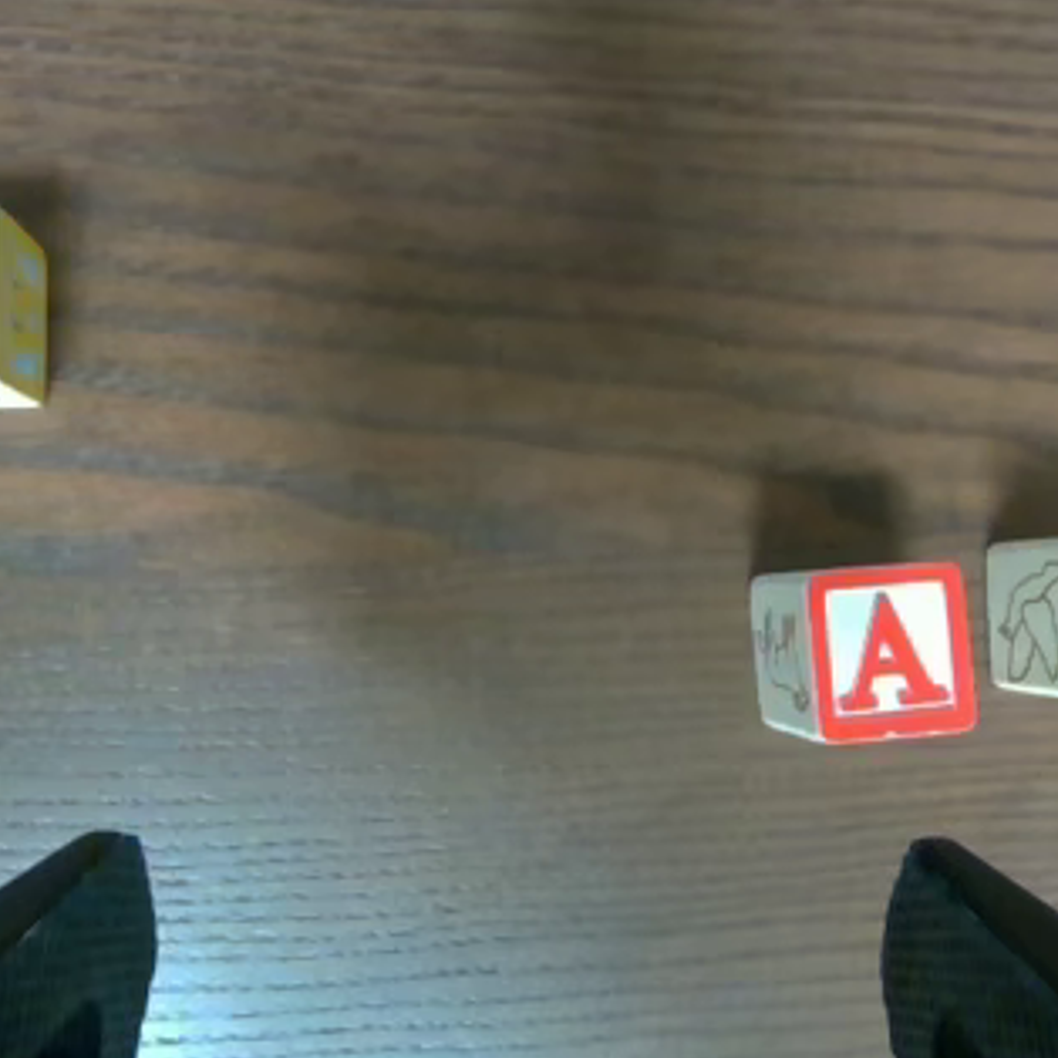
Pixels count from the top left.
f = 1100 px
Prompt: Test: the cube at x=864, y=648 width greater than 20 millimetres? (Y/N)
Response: Y

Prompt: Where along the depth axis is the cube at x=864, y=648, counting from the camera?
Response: 0.191 metres

